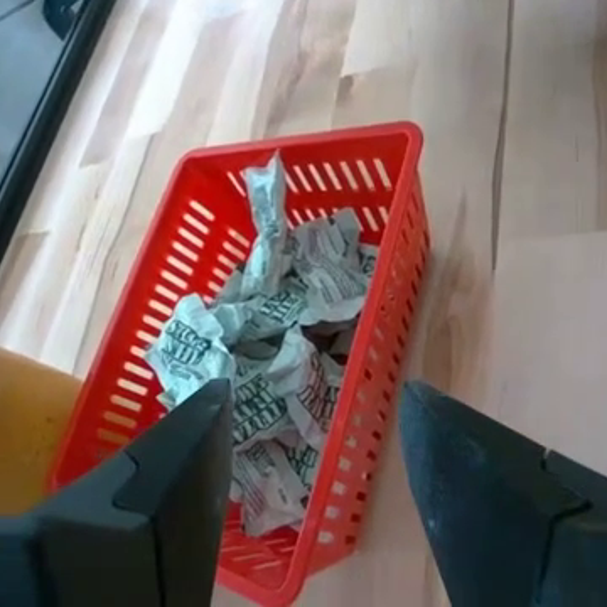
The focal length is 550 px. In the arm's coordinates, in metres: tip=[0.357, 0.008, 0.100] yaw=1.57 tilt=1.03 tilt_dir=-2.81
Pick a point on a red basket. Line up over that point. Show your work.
Red basket: pixel (351, 167)
Going straight down, the gripper lands at: (438, 509)
Offset right in the image ~ 0.000 m
Offset up in the image ~ 0.111 m
Image right, in the arm's axes = (cos(yaw), sin(yaw)) = (cos(1.57), sin(1.57)) = (0.001, 1.000)
Image up, in the arm's axes = (-sin(yaw), cos(yaw)) = (-1.000, 0.001)
Move = offset right * image right + offset up * image up = 0.000 * (0.001, 1.000) + 0.111 * (-1.000, 0.001) = (-0.111, 0.000) m
Goal = tip + move = (0.357, 0.008) + (-0.111, 0.000) = (0.246, 0.008) m
Length of the move = sqrt((-0.111)**2 + 0.000**2) = 0.111 m
Already lined up (within 0.02 m)? 0.111 >= 0.02, so no
